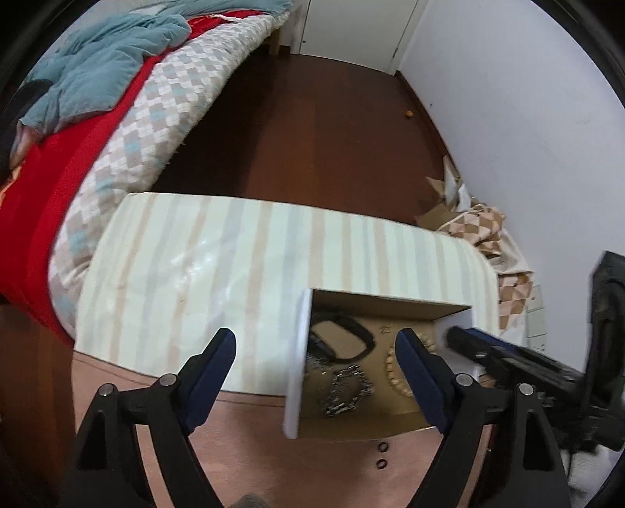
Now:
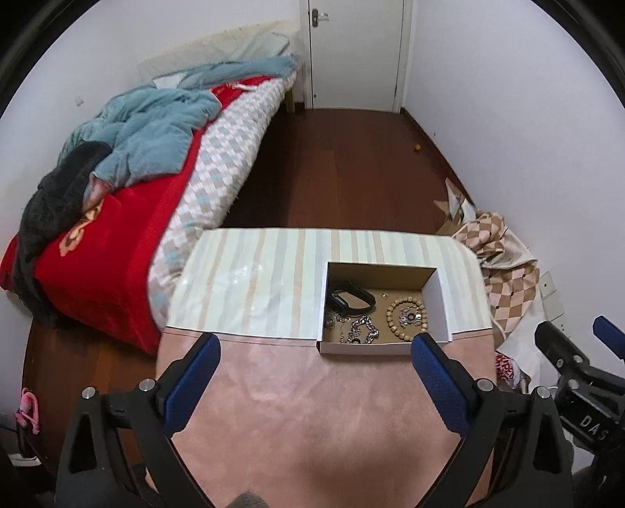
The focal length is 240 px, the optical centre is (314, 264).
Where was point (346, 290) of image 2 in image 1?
[331, 320]
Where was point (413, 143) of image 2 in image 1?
[404, 110]
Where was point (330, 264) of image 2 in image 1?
[317, 291]
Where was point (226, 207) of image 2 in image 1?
[165, 157]
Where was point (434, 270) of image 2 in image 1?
[465, 308]
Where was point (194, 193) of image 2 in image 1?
[122, 138]
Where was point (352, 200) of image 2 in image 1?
[329, 158]
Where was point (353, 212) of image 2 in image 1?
[329, 173]
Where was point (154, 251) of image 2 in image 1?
[56, 231]
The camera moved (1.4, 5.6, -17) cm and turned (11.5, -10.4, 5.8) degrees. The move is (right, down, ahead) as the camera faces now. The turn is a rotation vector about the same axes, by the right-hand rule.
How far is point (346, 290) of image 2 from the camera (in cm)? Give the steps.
Same point in image 1: (331, 320)
Lens distortion: small
Without the rotation = (331, 320) rotated by (-11.5, 10.4, -5.8) degrees = (388, 372)
Shift in y = 372 - 290 = 82 px
Pixels from centre = 372 - 264 = 108 px
Depth = (focal length × move down - pixels from centre × move ahead) / shift = (240 × 5.6 - 108 × (-17)) / 82 = (1344 - (-1836)) / 82 = 3180 / 82 = 38.8 cm
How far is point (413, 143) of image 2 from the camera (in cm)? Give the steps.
Same point in image 1: (404, 110)
Lens distortion: too large to triangulate
Depth ≈ 154.5 cm
